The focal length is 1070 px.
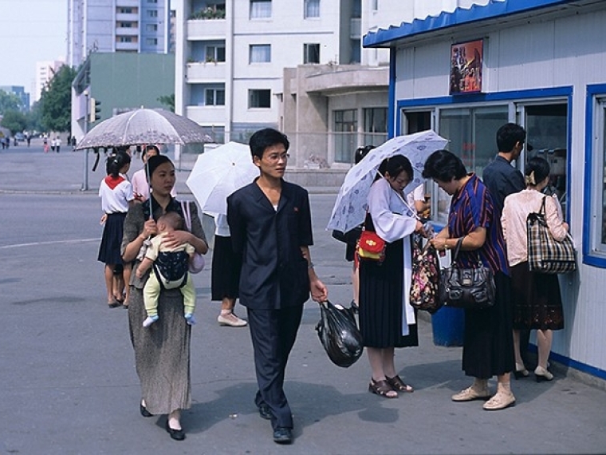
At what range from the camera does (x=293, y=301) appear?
6.71 metres

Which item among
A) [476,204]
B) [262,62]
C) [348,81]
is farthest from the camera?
[262,62]

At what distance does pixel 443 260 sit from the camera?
10436 millimetres

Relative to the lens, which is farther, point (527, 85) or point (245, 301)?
point (527, 85)

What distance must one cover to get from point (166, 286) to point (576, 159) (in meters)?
3.41

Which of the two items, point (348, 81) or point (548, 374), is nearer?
point (548, 374)

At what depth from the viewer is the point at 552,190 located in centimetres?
877

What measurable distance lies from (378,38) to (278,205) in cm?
498

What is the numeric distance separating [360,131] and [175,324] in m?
43.6

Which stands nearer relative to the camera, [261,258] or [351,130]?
[261,258]

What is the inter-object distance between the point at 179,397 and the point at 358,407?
1.41 metres

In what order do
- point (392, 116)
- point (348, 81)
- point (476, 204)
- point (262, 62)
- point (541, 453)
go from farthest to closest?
point (262, 62), point (348, 81), point (392, 116), point (476, 204), point (541, 453)

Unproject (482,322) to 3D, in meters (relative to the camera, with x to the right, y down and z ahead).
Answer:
(1.23, 0.65, 7.31)

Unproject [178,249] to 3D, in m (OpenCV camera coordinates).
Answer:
(-0.78, 0.14, 6.70)

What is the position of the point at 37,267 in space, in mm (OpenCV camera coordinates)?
(-3883, 590, 15606)

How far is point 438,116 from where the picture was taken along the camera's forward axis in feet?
34.6

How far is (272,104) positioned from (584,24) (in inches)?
2369

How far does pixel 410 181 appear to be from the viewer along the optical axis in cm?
774

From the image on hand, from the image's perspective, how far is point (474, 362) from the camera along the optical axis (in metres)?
7.36

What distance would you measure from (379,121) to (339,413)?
4237 centimetres

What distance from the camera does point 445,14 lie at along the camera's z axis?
9967 millimetres

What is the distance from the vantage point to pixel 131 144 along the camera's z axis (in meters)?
6.76

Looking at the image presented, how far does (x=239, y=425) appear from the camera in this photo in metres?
7.06
